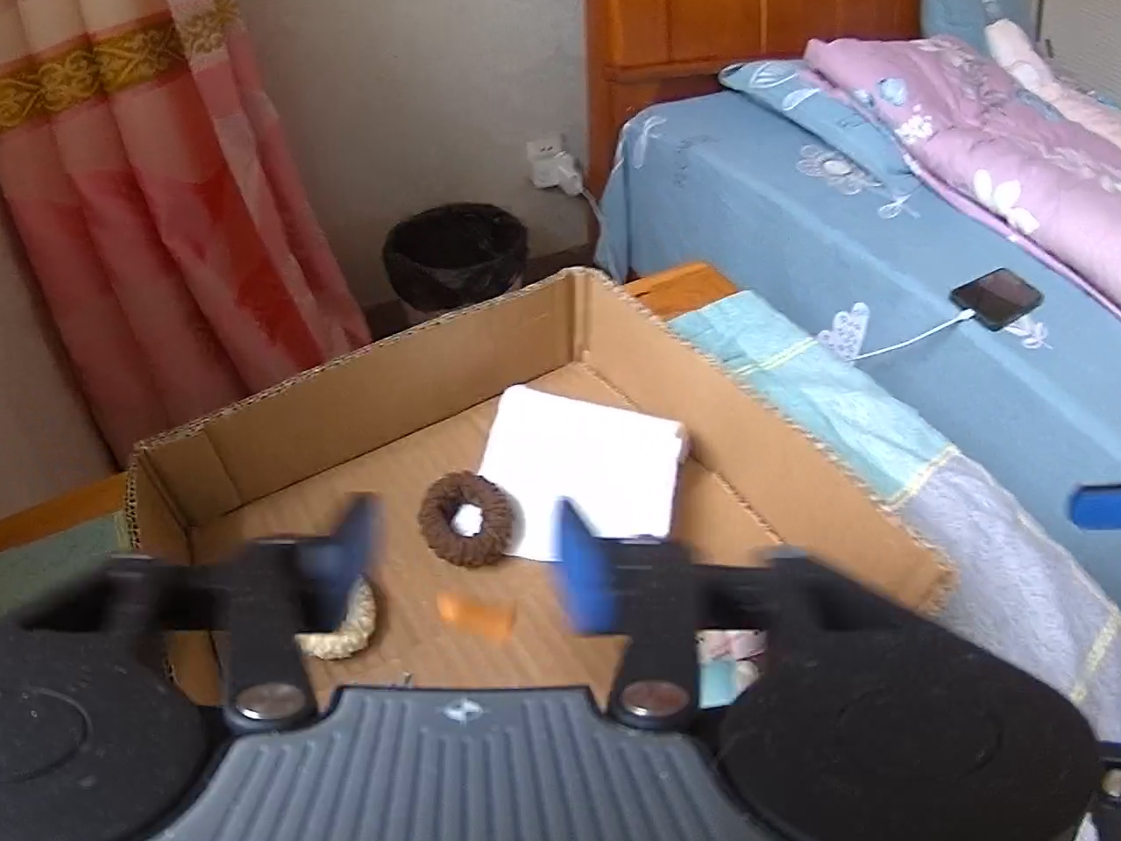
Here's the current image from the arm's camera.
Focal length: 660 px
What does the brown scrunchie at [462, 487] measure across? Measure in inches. ~1.7 in.
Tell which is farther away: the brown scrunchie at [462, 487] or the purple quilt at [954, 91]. The purple quilt.
